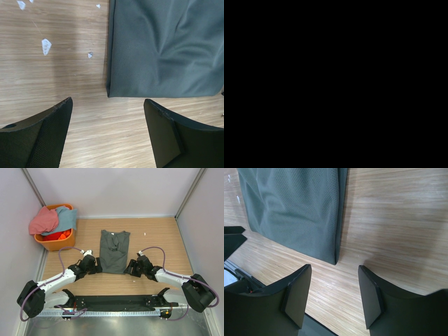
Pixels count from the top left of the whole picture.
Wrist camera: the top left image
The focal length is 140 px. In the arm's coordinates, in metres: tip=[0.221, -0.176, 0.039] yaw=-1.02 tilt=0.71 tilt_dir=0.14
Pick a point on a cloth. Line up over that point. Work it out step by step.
Cloth: at (164, 49)
Going straight down, the gripper lands at: (101, 93)
Offset right in the image ≈ 0.082 m
Offset up in the image ≈ 0.057 m
Image right, in the arm's axes = (cos(yaw), sin(yaw)) = (cos(-1.02), sin(-1.02)) = (0.523, -0.852)
Image up, in the arm's axes = (-sin(yaw), cos(yaw)) = (0.852, 0.523)
Move = offset right × image right + offset up × image up = 0.082 × (0.523, -0.852) + 0.057 × (0.852, 0.523) = (0.091, -0.040) m
Target = tip + move = (0.221, -0.176) + (0.091, -0.040) = (0.312, -0.216) m
Distance to move = √(0.091² + (-0.040)²) = 0.099 m
Lined up before the move (within 0.02 m)? 0.099 ≥ 0.02, so no
